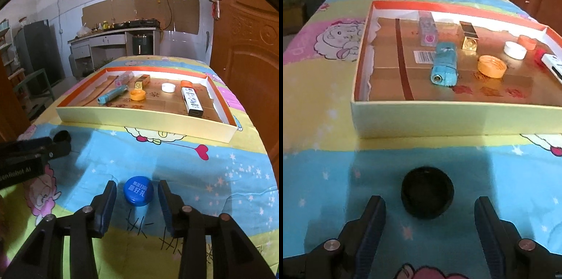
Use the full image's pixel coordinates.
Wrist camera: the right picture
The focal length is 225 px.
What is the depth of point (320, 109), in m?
0.166
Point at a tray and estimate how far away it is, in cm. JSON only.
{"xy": [490, 116], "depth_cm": 15.5}
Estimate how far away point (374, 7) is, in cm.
27.1
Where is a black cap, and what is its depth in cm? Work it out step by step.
Pixel: (427, 192)
Edge pixels: (401, 193), (454, 193)
Span in pixels = 454 − 401 = 53 px
Real span ≈ 3.0 cm
Distance from the camera = focal length × real span / span in pixels = 225 × 3.0 / 53 = 12.7 cm
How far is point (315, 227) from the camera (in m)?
0.109
